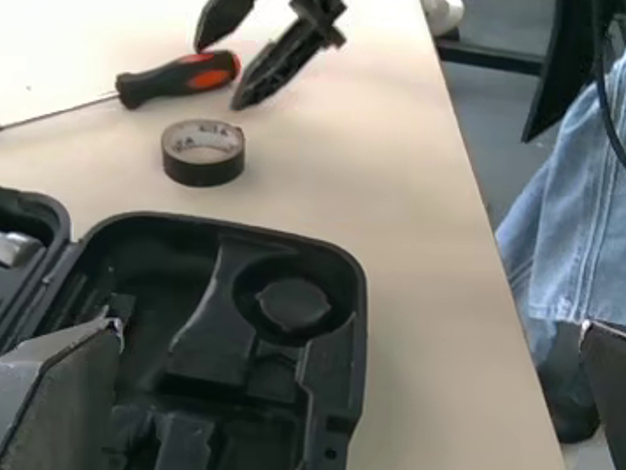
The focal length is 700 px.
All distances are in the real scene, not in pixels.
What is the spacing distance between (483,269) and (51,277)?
224 mm

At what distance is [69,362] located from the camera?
8.0 cm

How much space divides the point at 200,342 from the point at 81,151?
0.209 m

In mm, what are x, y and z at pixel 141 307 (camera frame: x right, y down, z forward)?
(-81, 35, 327)

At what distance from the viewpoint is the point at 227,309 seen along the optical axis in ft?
1.018

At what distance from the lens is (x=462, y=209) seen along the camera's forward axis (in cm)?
42.6

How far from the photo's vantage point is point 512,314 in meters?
0.358

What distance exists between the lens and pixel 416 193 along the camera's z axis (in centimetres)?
43.5

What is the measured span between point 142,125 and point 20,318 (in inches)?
8.42

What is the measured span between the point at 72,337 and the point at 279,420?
208 millimetres

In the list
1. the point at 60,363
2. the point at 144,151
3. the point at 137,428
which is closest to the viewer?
the point at 60,363

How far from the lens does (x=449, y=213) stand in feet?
1.383

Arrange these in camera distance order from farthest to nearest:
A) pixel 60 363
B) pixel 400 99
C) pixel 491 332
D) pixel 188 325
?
pixel 400 99, pixel 491 332, pixel 188 325, pixel 60 363

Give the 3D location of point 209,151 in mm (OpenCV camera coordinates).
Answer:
(-63, -50, 431)

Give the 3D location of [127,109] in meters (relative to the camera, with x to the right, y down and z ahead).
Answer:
(-0.129, -0.086, 0.491)

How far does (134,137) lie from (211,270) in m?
0.157

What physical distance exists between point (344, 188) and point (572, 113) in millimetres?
694

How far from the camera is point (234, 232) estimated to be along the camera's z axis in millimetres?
347

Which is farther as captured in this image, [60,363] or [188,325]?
[188,325]

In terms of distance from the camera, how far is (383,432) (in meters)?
0.294

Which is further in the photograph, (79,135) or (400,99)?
(400,99)

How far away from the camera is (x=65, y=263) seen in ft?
1.041

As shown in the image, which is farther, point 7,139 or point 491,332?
point 7,139
